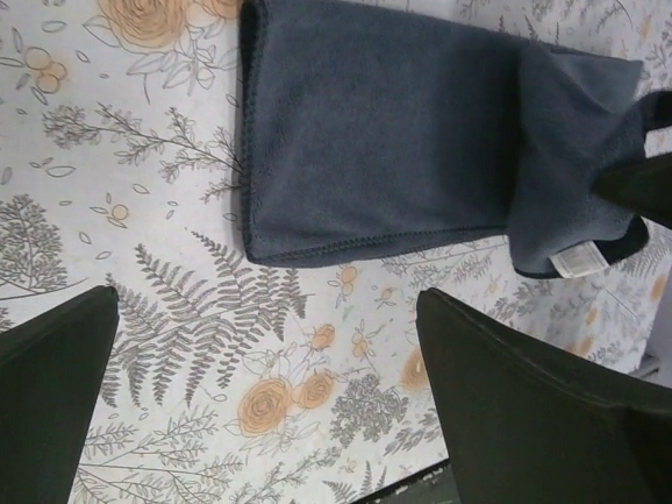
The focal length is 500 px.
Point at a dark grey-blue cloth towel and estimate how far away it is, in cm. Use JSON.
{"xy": [434, 130], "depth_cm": 32.8}
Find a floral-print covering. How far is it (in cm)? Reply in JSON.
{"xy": [9, 165], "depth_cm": 20.1}
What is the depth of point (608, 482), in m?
0.064
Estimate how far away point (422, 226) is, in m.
0.347
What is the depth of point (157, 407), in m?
0.271
